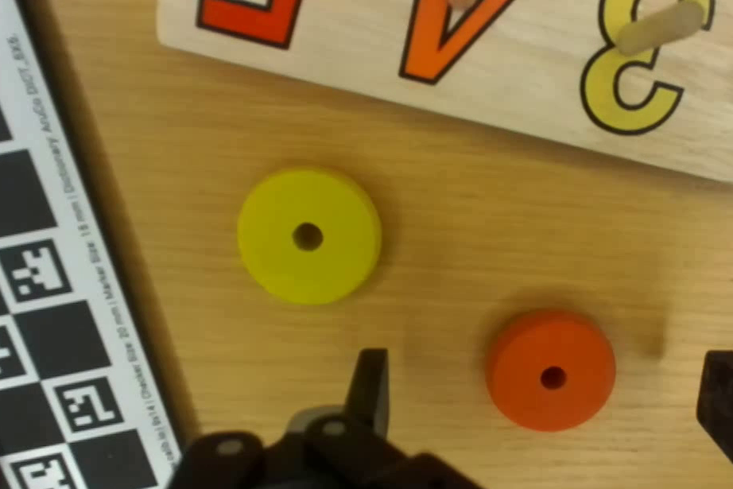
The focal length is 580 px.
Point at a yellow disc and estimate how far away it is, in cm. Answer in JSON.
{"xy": [308, 227], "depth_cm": 15.5}
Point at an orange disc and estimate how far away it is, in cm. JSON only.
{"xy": [552, 355], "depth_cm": 16.4}
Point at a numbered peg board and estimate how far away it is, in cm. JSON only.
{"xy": [509, 64], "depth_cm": 13.8}
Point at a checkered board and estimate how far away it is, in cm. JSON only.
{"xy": [40, 382], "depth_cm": 16.2}
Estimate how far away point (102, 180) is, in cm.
15.5
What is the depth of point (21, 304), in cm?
15.5
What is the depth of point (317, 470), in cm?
11.0
